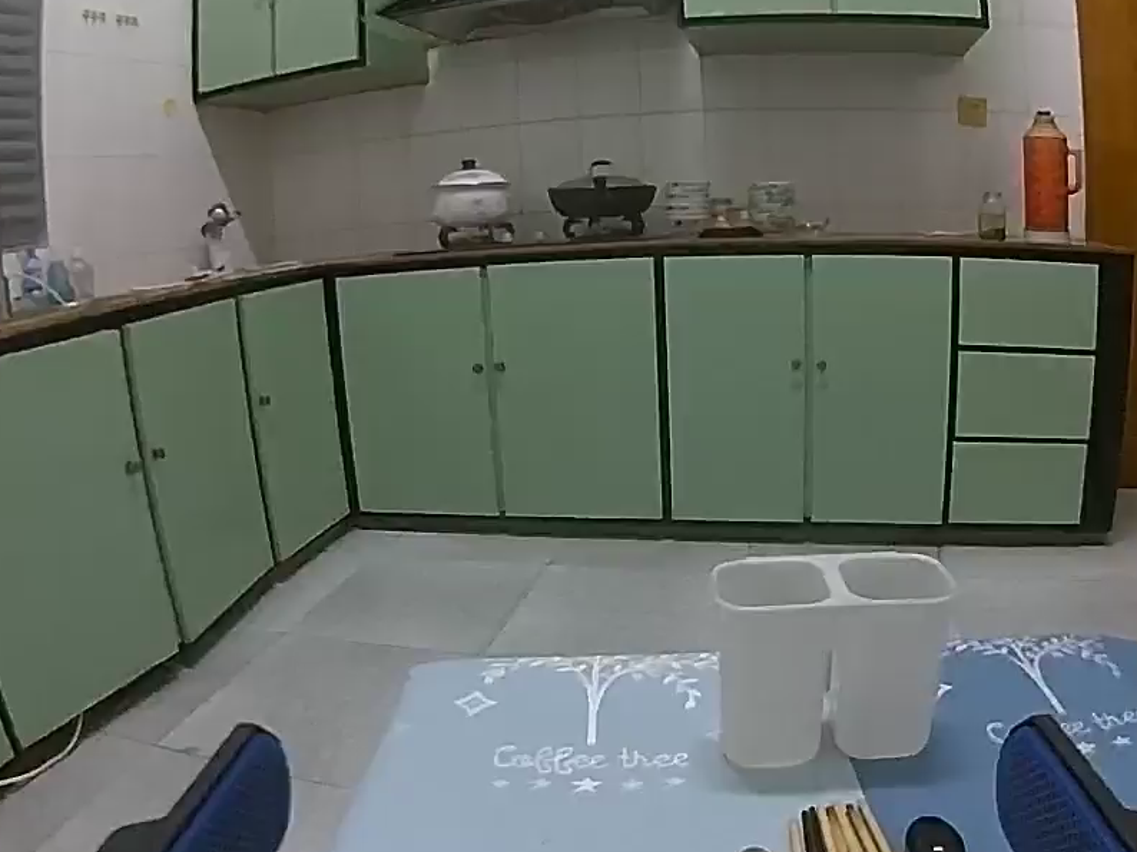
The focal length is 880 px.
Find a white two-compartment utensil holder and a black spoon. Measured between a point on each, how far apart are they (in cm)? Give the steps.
White two-compartment utensil holder: pixel (854, 626), depth ≈ 52.1 cm
Black spoon: pixel (932, 846), depth ≈ 44.9 cm
Difference in the image plane ≈ 12.4 cm
Depth difference = 52.1 - 44.9 = 7.2 cm
Straight-line distance = sqrt(difference in the image plane^2 + depth difference^2) = sqrt(12.4^2 + 7.2^2) = 14.3 cm
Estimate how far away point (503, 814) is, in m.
0.513
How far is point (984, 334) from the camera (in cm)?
203.2
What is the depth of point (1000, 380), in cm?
205.7
